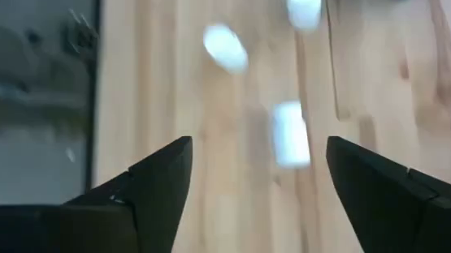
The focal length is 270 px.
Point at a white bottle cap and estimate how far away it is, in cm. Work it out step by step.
Pixel: (224, 49)
Edges: (212, 56), (239, 40)
Size in the image = sqrt((239 - 212)^2 + (56 - 40)^2) = 31 px
Actual size: about 3.8 cm
Depth = focal length * actual size / size in the image = 270 * 3.8 / 31 = 33.1 cm
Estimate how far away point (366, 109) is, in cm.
32.3
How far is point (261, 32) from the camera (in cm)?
37.2
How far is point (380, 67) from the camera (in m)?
0.326
